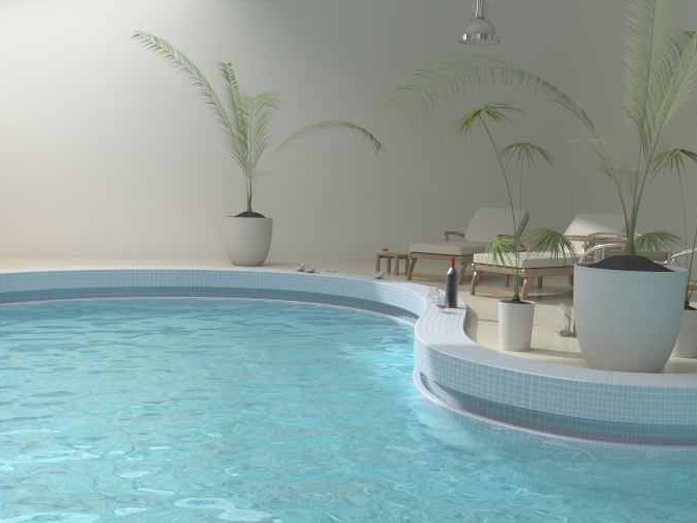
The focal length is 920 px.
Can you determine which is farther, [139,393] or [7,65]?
[7,65]

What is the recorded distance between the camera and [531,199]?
569 inches

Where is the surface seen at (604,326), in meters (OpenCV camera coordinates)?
(1.49, 0.38, 5.35)

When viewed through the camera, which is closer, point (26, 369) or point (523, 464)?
point (523, 464)

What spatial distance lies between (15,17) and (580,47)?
27.3 ft

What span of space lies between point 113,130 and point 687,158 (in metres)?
7.63

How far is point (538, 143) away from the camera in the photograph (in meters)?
14.4

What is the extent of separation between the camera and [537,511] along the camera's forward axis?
3.84 m

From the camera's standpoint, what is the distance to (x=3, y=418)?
5100 millimetres

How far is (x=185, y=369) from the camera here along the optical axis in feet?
21.6

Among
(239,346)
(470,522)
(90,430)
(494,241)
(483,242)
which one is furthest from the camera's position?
(483,242)

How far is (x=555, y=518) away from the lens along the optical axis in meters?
3.76

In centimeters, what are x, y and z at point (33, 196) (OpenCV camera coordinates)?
(-423, -87, 1243)

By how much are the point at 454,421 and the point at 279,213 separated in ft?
27.5

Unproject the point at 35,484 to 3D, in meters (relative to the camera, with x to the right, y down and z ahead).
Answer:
(-1.37, 0.98, 4.02)

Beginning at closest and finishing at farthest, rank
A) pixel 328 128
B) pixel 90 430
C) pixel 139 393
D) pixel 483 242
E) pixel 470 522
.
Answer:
1. pixel 470 522
2. pixel 90 430
3. pixel 139 393
4. pixel 483 242
5. pixel 328 128

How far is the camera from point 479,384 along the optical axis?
536 cm

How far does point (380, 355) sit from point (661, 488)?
11.1 feet

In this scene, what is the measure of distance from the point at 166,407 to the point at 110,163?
7839 mm

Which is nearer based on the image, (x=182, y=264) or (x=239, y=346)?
(x=239, y=346)

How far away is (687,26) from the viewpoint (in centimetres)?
1196

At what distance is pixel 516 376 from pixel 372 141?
8.87 m

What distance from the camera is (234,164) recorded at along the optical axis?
13.1 m
